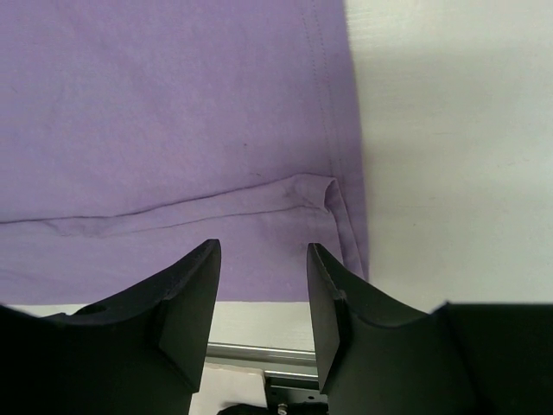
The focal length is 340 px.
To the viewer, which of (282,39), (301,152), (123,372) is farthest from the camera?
(301,152)

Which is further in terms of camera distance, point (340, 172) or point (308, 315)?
point (308, 315)

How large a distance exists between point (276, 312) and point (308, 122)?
17.4 cm

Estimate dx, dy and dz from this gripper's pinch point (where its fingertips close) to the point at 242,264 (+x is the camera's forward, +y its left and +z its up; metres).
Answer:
(0.123, 0.021, -0.025)

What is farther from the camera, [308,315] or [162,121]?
[308,315]

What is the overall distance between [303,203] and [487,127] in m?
0.116

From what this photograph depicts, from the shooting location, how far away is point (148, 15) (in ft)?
0.597

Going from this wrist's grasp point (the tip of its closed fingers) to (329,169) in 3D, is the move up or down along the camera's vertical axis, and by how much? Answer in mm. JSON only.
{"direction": "up", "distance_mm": 44}

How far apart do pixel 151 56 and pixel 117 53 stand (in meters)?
0.021

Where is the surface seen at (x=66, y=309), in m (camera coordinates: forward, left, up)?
(0.350, 0.220, -0.101)

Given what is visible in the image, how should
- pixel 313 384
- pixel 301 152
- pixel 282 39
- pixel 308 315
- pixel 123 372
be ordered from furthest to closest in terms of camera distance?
pixel 313 384
pixel 308 315
pixel 301 152
pixel 282 39
pixel 123 372

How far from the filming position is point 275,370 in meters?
0.358

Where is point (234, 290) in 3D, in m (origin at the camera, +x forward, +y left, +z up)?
(0.291, 0.036, -0.066)

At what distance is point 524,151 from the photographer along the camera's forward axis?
190 millimetres

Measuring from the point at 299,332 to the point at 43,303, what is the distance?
0.268 m

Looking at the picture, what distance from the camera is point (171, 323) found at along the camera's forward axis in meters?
0.084

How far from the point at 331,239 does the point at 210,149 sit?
4.12 inches

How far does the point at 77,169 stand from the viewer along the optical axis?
247mm

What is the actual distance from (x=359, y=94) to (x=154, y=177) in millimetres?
148

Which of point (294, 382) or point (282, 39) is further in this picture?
point (294, 382)

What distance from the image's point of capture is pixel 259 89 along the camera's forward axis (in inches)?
7.65

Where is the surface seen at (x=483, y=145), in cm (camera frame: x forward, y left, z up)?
(19.2, -11.8, 3.8)

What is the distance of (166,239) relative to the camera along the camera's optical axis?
0.878 ft

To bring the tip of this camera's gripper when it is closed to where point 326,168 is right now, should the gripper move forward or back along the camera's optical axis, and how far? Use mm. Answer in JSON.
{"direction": "forward", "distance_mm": 65}

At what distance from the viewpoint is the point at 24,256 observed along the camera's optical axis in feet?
1.022

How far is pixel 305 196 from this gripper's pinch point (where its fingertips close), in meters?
0.085

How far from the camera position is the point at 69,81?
0.210 m
